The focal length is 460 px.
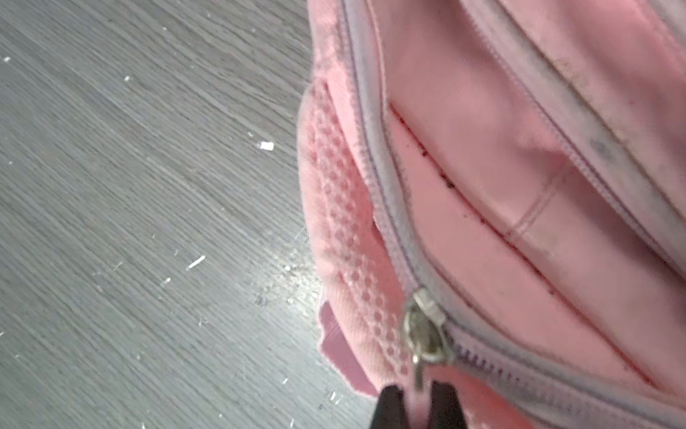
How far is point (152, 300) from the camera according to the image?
225 millimetres

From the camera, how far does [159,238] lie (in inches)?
8.60

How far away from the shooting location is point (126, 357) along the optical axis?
23.5cm

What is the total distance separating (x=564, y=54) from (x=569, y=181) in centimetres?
2.7

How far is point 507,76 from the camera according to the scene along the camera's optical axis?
98 millimetres

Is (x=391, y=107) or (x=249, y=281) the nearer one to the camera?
(x=391, y=107)

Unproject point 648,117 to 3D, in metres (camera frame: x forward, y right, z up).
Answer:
(0.088, 0.065, 0.019)

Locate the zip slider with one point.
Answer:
(425,327)

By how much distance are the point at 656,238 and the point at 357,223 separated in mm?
67

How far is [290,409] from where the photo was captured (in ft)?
0.68

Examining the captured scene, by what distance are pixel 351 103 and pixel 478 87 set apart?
1.16 inches

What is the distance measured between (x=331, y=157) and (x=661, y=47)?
7.6 centimetres

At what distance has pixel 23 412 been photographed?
26.5cm

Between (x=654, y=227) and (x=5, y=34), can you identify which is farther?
(x=5, y=34)

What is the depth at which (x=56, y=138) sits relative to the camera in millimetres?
232

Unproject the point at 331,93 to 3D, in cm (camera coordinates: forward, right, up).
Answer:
(11.0, -0.2, 2.7)

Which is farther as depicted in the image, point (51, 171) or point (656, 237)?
point (51, 171)

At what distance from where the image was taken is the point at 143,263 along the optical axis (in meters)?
0.22
